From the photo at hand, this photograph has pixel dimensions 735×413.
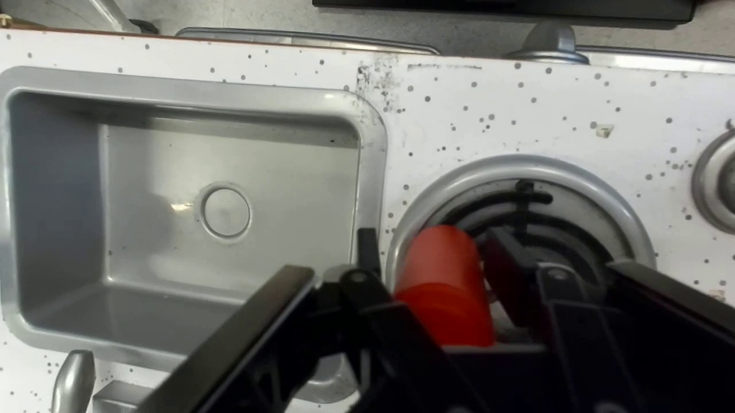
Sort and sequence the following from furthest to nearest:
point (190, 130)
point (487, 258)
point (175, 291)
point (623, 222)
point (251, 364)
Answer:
point (175, 291) → point (190, 130) → point (623, 222) → point (487, 258) → point (251, 364)

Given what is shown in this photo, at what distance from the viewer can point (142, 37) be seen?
24.3cm

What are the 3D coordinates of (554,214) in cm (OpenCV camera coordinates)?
(9.2, 0.4, 20.7)

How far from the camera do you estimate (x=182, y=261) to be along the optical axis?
0.34 m

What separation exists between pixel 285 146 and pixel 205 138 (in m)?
0.06

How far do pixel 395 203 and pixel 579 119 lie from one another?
101mm

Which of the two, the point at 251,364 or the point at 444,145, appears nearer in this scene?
the point at 251,364

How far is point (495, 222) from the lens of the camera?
209 millimetres

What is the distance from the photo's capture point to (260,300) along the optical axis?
4.25 inches

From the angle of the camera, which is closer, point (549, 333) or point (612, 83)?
point (549, 333)

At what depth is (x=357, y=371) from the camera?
11.3 cm

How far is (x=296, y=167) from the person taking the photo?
0.30m

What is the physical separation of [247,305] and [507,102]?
16.5cm

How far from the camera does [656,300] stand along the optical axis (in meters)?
0.11

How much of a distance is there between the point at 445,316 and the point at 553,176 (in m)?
0.12

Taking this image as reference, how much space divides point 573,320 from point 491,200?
116 millimetres

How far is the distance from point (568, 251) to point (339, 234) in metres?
0.15

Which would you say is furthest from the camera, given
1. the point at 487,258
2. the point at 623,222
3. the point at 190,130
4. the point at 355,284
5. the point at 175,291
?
the point at 175,291

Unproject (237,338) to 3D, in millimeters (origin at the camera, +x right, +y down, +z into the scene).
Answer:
(-29, 29, 94)

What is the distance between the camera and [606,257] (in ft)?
0.66

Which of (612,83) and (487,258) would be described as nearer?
(487,258)

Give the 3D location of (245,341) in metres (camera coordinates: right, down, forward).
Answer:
(-0.027, 0.030, 0.093)

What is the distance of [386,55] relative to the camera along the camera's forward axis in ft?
0.72
